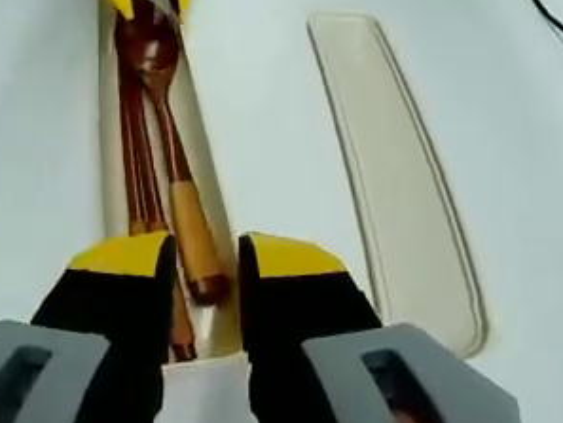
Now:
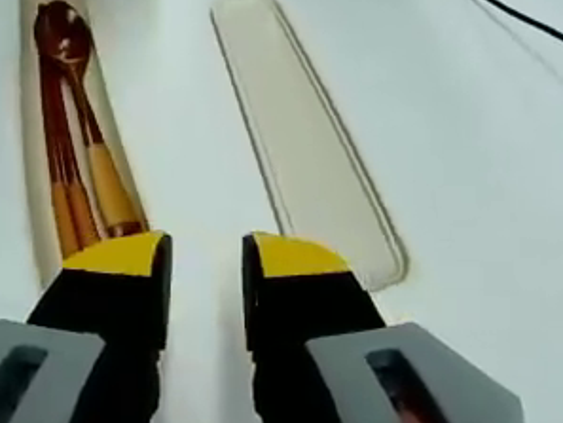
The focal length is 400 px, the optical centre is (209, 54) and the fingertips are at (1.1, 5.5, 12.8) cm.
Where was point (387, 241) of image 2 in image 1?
[471, 303]
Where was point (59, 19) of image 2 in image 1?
[143, 20]
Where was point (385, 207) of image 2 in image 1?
[472, 261]
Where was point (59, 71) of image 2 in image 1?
[141, 83]
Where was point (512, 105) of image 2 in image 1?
out of view
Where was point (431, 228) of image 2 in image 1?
[512, 284]
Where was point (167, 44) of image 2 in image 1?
[262, 55]
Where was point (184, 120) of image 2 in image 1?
[281, 152]
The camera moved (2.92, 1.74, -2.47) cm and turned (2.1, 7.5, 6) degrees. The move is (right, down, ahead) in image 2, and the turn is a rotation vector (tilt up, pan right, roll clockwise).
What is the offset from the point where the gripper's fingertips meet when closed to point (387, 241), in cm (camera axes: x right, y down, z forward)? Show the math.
Match in image 1: (471, 303)
Lens distortion: too large to triangulate
Depth: about 16.6 cm
Right of the camera: about 8.7 cm
Down from the camera: about 9.1 cm
From the fingertips = (right, down, depth) - fingertips = (8.7, 9.1, 16.6) - (1.1, 5.5, 12.8) = (7.6, 3.6, 3.8) cm
Would closing now pinch that exact spot? no
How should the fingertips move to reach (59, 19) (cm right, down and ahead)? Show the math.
Match in image 1: (143, 20)
Lens distortion: too large to triangulate
Depth: about 26.1 cm
Right of the camera: about -10.3 cm
Down from the camera: about -2.4 cm
From the fingertips = (right, down, depth) - fingertips = (-10.3, -2.4, 26.1) - (1.1, 5.5, 12.8) = (-11.4, -7.9, 13.3) cm
Would closing now pinch that exact spot? no
